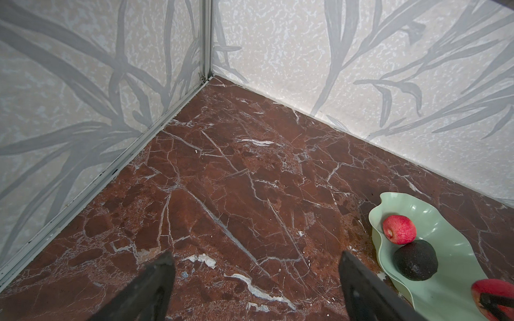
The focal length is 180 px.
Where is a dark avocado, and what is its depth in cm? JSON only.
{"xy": [415, 259], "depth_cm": 33.1}
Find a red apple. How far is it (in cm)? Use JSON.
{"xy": [399, 228], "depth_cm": 36.3}
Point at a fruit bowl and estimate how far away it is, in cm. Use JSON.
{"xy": [439, 298], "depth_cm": 34.1}
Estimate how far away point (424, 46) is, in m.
0.42
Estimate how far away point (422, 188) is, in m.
0.52
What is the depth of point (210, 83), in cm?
56.3
